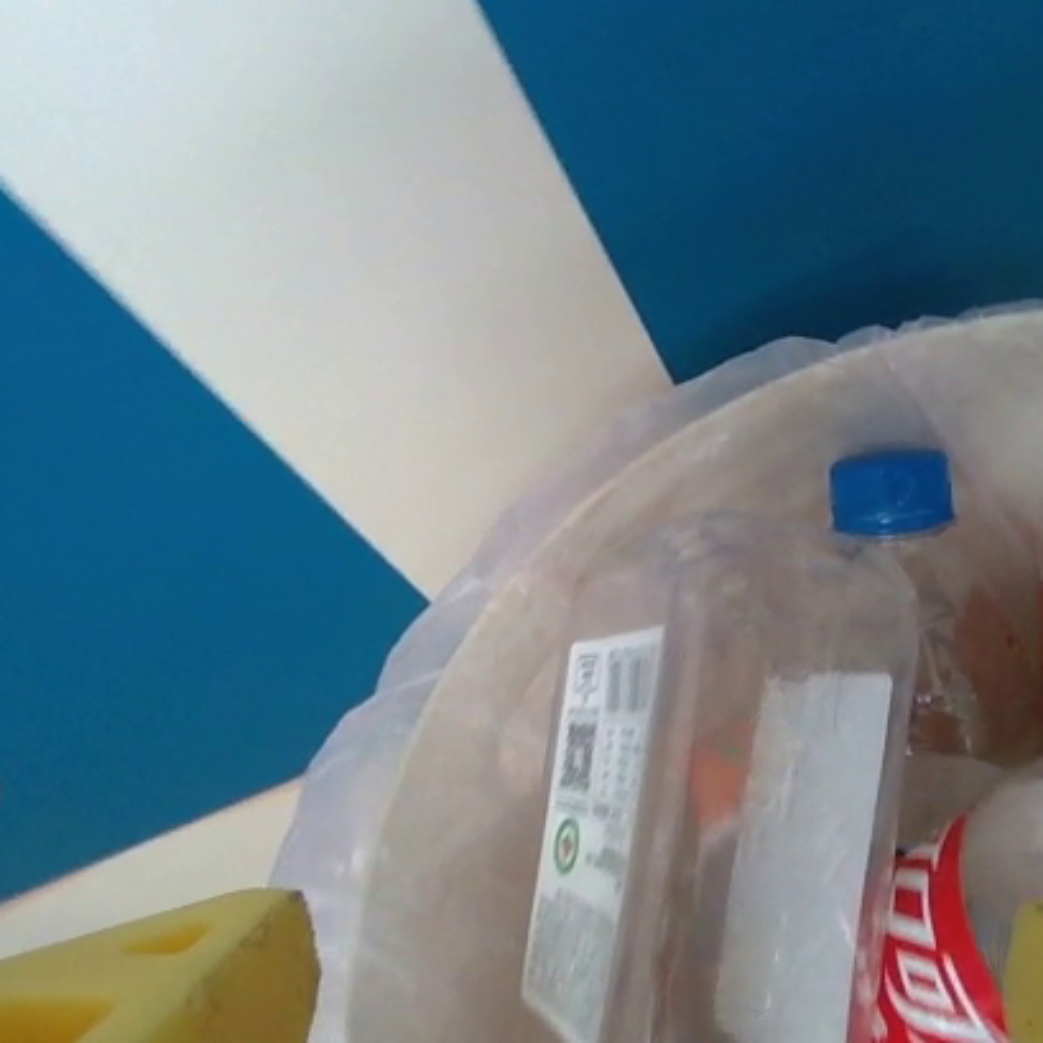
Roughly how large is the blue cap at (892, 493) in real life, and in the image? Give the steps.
True size ≈ 2.9 cm
Opposite edges: (830, 493), (949, 493)
Size in pixels = 949 - 830 = 119 px
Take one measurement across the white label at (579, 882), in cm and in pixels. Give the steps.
True size ≈ 8.6 cm
Opposite edges: (556, 1030), (618, 635)
Size in pixels = sqrt((618 - 556)^2 + (1030 - 635)^2) = 400 px
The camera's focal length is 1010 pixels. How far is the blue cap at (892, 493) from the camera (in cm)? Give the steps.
Distance = focal length * true size / size in pixels = 1010 * 2.9 / 119 = 24.6 cm
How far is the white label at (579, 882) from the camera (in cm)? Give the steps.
Distance = focal length * true size / size in pixels = 1010 * 8.6 / 400 = 21.7 cm
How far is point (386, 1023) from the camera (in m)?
0.205
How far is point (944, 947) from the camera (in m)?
0.177
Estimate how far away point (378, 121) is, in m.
0.250
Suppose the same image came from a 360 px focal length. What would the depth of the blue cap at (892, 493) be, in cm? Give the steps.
Distance = focal length * true size / size in pixels = 360 * 2.9 / 119 = 8.8 cm
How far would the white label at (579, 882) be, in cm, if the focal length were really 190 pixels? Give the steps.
Distance = focal length * true size / size in pixels = 190 * 8.6 / 400 = 4.1 cm
